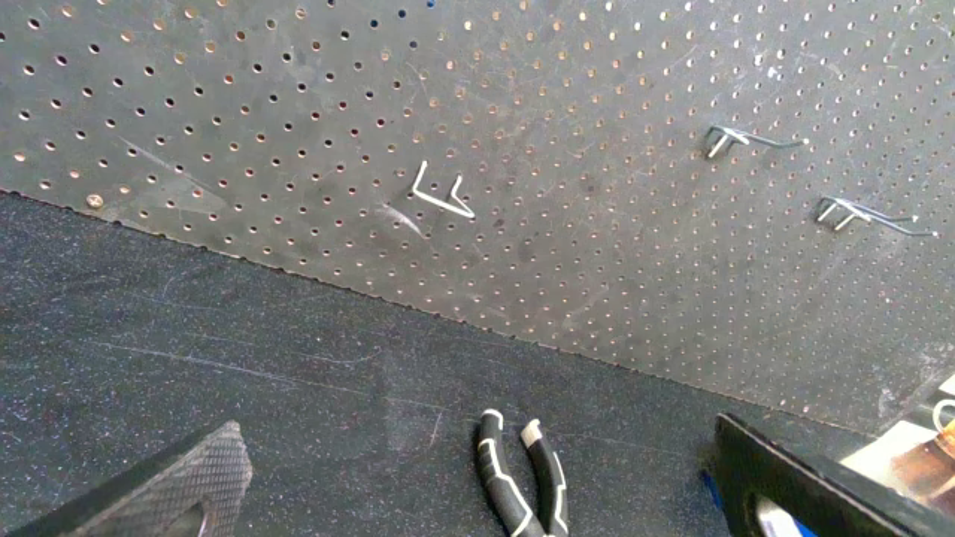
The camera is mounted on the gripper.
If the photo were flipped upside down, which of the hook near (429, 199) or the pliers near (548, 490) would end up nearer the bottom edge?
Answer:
the hook
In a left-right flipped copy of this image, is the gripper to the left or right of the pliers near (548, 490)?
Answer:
right
